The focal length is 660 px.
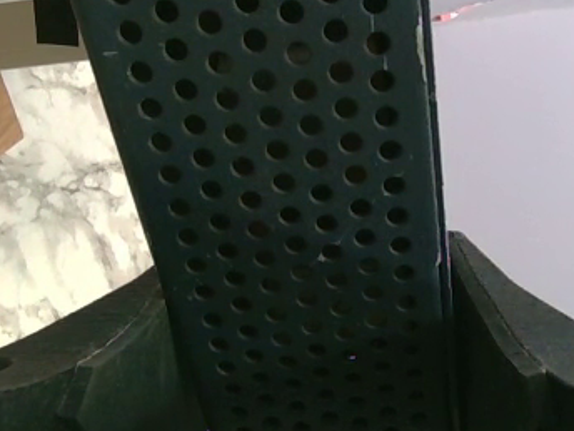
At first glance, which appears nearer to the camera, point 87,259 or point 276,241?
point 276,241

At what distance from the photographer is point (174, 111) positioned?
0.283 feet

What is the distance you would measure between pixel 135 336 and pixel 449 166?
80.6cm

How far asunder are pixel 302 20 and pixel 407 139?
0.067ft

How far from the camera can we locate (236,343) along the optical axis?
0.09 m

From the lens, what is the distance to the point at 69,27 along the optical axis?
0.28 meters

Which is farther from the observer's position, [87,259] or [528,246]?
[528,246]

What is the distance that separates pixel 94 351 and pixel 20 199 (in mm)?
504

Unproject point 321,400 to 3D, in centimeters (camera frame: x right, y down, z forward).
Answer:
(0.6, 3.0, 11.1)

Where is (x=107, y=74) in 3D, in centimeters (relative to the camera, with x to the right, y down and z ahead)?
(-2.3, -1.8, 8.5)

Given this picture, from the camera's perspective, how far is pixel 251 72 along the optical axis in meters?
0.08

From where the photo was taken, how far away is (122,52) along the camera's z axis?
0.271ft

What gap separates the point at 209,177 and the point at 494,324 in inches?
1.70

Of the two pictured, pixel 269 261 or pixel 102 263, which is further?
pixel 102 263

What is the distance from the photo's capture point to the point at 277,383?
0.359 feet

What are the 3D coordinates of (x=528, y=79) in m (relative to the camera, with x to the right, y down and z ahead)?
(0.329, -0.185, 0.850)

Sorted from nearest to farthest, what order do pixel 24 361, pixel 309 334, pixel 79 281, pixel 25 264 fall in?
pixel 24 361
pixel 309 334
pixel 25 264
pixel 79 281

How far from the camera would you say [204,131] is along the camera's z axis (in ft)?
0.29

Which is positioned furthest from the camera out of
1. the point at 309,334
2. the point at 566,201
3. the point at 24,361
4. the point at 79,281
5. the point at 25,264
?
the point at 566,201

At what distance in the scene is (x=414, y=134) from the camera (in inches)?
3.30

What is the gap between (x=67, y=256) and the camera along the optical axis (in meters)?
0.61

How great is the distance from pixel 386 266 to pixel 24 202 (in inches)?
20.25

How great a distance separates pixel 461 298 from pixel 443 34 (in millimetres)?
852
